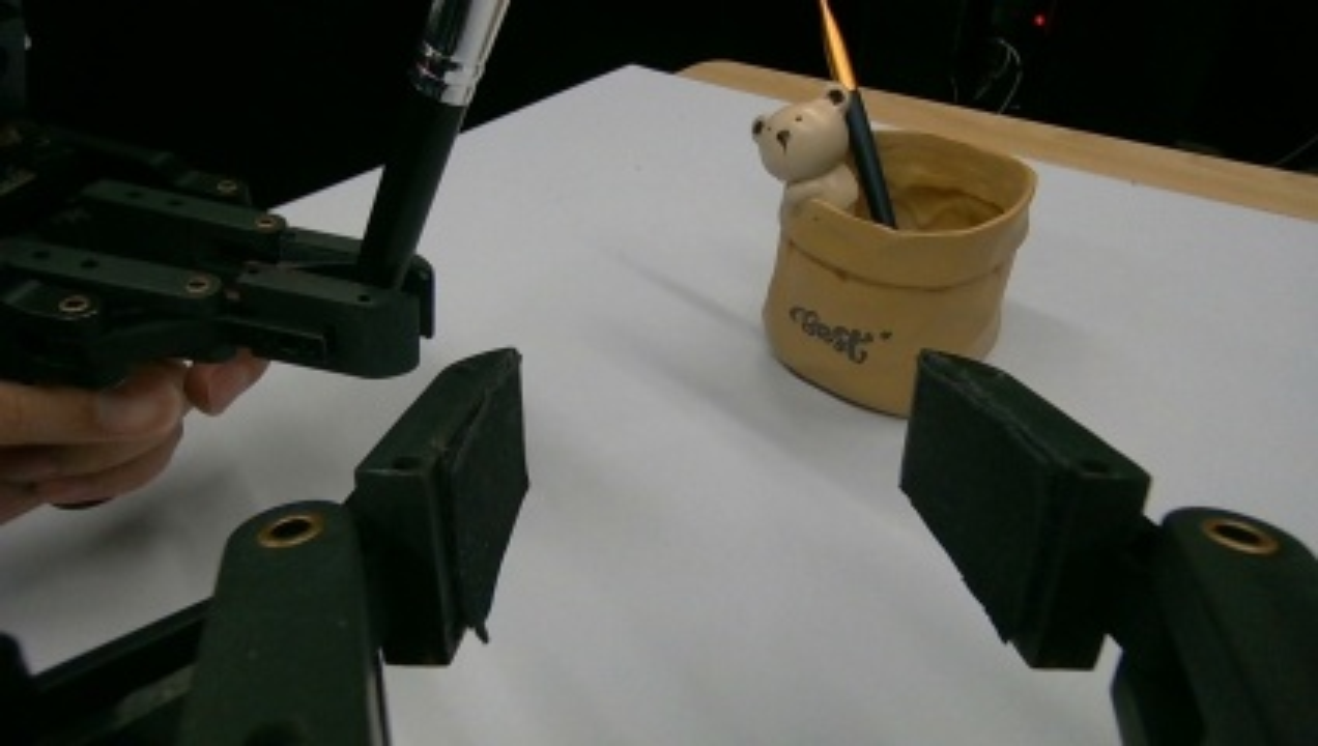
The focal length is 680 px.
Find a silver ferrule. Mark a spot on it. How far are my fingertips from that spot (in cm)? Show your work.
Where the fingertips would meet: at (711, 412), depth ≈ 11.2 cm
Silver ferrule: at (458, 32), depth ≈ 12.7 cm
Ahead = object depth − fingertip depth = 12.7 − 11.2 = 1.5 cm
Right of the fingertips ≈ -4.6 cm
Down from the fingertips ≈ -7.1 cm
Total distance = √(ahead² + right² + down²) = √(1.5² + (-4.6)² + (-7.1)²) = 8.6 cm
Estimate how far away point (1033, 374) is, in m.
0.252
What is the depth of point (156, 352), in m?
0.152
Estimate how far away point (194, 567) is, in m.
0.229
